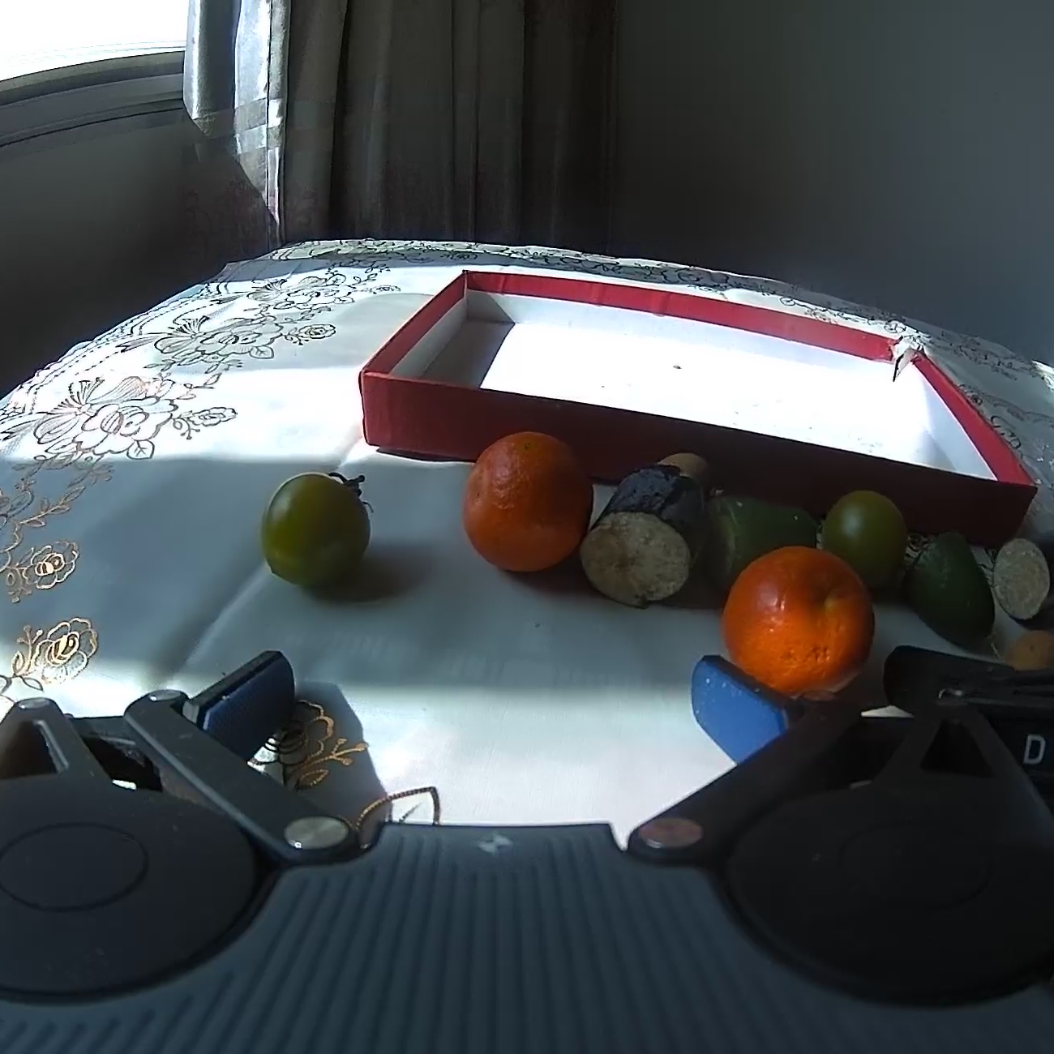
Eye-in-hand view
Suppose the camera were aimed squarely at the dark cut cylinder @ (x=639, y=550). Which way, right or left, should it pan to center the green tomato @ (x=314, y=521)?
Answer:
left
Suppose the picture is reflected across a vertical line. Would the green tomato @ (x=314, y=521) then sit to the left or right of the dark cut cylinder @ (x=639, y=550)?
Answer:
right
